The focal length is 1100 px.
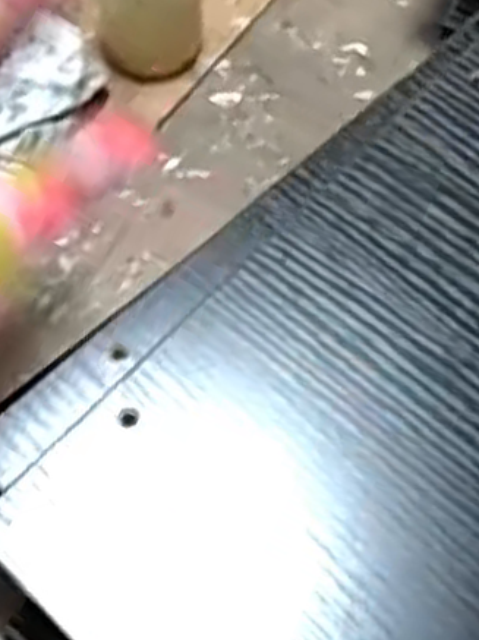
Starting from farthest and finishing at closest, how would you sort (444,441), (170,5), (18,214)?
(170,5) → (444,441) → (18,214)

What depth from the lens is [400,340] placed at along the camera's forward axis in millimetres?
376

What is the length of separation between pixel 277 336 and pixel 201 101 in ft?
0.821

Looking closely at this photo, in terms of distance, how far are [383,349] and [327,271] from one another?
0.033 m

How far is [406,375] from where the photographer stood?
37.1 centimetres

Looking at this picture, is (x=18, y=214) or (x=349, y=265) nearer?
(x=18, y=214)

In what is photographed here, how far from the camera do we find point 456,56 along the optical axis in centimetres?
43.3

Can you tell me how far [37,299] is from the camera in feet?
1.747

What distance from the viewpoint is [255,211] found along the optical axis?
0.410m

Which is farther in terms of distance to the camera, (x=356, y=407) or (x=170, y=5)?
(x=170, y=5)

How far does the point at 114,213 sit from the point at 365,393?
231mm

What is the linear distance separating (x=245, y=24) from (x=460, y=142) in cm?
24.1

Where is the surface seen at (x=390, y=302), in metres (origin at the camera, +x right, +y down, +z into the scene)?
(0.052, -0.006, 0.382)

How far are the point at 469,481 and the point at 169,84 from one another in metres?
0.313

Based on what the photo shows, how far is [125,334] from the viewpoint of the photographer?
387mm

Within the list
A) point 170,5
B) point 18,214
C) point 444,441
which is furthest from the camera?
point 170,5

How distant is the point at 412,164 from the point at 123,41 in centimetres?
22.0

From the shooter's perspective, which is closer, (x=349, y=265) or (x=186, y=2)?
(x=349, y=265)

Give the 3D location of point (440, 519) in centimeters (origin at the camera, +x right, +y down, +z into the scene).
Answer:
(6.3, 6.2, 35.5)

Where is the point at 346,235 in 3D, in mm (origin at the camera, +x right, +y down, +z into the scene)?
(38, -30, 390)

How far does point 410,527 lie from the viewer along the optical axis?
355mm

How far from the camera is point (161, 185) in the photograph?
1.865 feet

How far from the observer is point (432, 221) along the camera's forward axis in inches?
15.55
